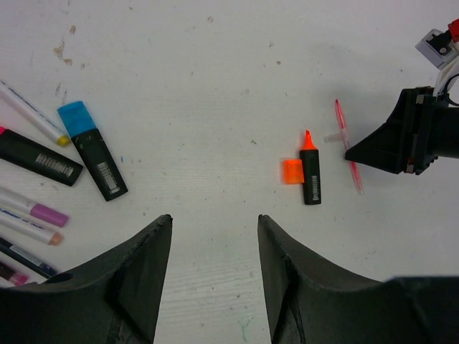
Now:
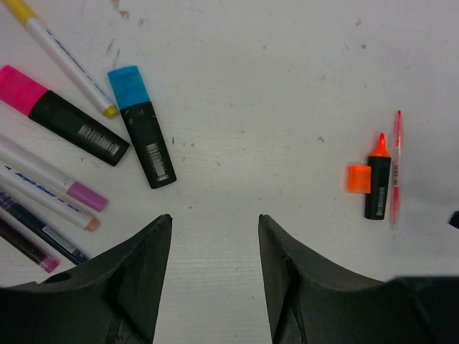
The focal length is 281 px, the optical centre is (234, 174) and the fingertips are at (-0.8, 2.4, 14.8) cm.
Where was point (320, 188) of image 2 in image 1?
[260, 184]
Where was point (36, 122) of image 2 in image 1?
out of view
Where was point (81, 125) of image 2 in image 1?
[37, 154]
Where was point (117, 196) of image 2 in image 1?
[76, 212]
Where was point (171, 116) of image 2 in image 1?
[117, 138]
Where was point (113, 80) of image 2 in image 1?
[62, 114]
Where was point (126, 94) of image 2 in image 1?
[75, 125]
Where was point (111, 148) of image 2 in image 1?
[66, 171]
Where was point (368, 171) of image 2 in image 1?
[300, 163]
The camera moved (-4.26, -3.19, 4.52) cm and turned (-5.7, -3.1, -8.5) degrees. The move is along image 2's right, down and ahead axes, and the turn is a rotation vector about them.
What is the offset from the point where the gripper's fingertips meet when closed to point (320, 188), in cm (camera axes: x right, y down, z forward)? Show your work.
Same point in image 1: (260, 184)
Lens distortion: small
Without the rotation = (260, 184) rotated by (5.7, 3.1, 8.5) degrees = (276, 161)
Shift in x = 276 − 320 = -44 px
Pixels from centre = 276 − 234 = 42 px
Depth = (focal length × move right − pixels from centre × move ahead) / shift = (281 × (-4.26) − 42 × 4.52) / (-44) = (-1197.06 − 189.84) / (-44) = -1386.9 / (-44) = 31.5 cm
Right of the camera = (x − centre x) × depth / focal length = (320 − 234) × 31.5 / 281 = 9.6 cm
Down from the camera = (y − centre y) × depth / focal length = (188 − 174) × 31.5 / 281 = 1.6 cm
Offset = (right, down, depth) − fingertips = (9.6, 1.6, 31.5) − (-0.8, 2.4, 14.8) = (10.4, -0.8, 16.7) cm
If I closed now, would that point be between the fingertips? no
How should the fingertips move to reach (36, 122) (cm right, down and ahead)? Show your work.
Same point in image 1: out of view, so can't triangulate
Depth by eye ≈ 21.5 cm
Right of the camera ≈ -15.3 cm
Down from the camera ≈ -4.0 cm
Offset = (right, down, depth) − fingertips = (-15.3, -4.0, 21.5) − (-0.8, 2.4, 14.8) = (-14.5, -6.4, 6.7) cm
If I closed now, would that point be between the fingertips? no
